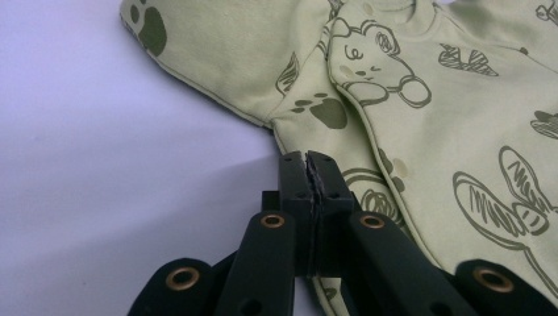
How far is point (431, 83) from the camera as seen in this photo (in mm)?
177

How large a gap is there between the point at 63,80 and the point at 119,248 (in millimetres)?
74

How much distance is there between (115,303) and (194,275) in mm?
46

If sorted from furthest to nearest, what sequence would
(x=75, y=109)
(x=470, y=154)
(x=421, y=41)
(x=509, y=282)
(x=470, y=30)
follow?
1. (x=470, y=30)
2. (x=421, y=41)
3. (x=470, y=154)
4. (x=75, y=109)
5. (x=509, y=282)

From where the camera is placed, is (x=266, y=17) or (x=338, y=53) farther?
(x=338, y=53)

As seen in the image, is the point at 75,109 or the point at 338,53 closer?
the point at 75,109

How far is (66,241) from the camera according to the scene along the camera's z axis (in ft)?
0.293

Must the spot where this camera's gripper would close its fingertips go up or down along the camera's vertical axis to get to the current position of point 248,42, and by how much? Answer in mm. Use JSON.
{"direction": "up", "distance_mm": 58}

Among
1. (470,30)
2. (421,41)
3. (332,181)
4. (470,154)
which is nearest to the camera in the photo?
(332,181)

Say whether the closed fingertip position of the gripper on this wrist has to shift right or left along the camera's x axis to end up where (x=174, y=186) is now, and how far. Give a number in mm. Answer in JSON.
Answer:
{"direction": "left", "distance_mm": 49}

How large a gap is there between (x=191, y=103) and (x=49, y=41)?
65 mm

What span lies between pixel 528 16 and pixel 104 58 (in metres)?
0.345

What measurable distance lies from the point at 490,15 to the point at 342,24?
6.10 inches

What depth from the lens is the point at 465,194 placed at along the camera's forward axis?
137 millimetres

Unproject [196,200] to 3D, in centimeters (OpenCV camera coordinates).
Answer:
(-3.1, 1.6, 10.7)

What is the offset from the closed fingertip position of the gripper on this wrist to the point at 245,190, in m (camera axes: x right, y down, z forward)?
(-0.023, 0.005, 0.001)

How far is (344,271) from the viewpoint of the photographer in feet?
0.246

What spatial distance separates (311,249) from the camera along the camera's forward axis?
80mm

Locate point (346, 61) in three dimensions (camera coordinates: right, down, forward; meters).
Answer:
(0.038, -0.055, 0.161)

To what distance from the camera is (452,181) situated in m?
0.138

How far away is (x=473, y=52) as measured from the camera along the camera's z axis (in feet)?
0.700

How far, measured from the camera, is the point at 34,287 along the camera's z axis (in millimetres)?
82

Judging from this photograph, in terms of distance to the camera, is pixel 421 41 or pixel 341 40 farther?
pixel 421 41

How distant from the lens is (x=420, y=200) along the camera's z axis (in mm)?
126

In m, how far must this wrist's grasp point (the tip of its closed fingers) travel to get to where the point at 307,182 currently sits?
0.029

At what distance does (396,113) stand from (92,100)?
0.139 metres

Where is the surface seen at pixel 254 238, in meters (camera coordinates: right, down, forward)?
(-0.005, 0.018, 0.064)
